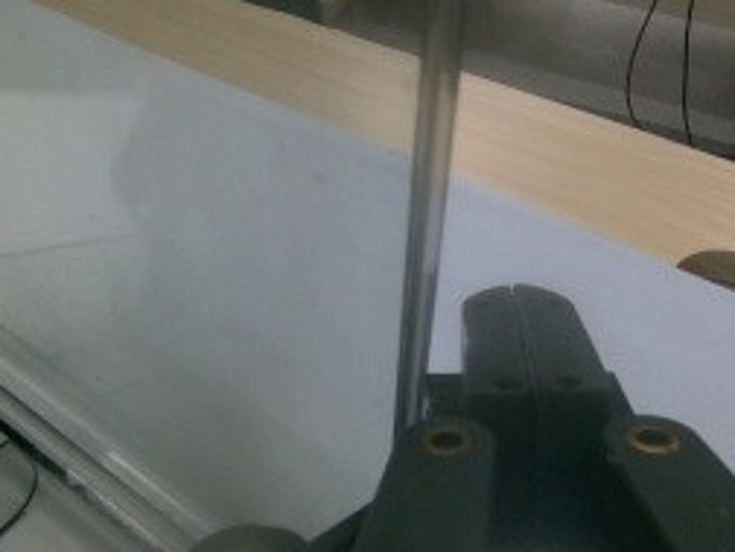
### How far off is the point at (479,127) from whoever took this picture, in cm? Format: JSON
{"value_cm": 33.2}

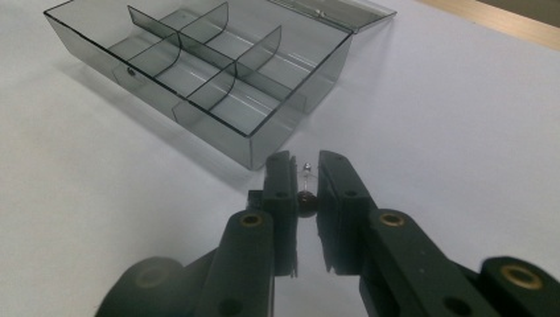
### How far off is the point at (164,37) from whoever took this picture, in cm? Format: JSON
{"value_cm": 24.0}

